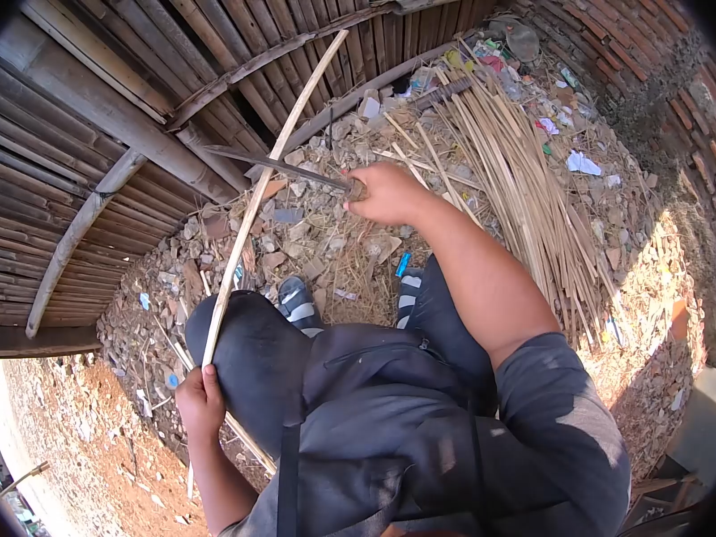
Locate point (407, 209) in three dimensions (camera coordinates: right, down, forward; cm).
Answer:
(6.3, -7.5, 34.4)

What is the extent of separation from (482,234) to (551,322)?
0.465ft

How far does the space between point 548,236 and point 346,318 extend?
25.51 inches

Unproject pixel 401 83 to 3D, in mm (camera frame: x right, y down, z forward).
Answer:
(164, -686, 843)

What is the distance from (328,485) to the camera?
207 mm

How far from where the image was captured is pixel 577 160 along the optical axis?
719mm

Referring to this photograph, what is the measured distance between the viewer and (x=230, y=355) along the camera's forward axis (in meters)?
0.360

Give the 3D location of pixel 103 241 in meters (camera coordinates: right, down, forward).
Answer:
(-0.897, -0.092, 0.652)

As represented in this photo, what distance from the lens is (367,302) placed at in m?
0.727

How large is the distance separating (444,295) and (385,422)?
0.203 metres

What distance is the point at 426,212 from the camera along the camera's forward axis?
1.085 ft

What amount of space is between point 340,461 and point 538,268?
29.51 inches

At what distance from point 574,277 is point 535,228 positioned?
0.671 ft

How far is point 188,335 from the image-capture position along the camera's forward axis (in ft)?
1.224

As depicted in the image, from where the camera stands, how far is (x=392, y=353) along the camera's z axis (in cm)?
35.8

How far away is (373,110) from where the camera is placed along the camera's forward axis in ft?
2.611

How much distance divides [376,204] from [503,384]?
0.282 meters

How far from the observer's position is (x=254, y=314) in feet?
1.300
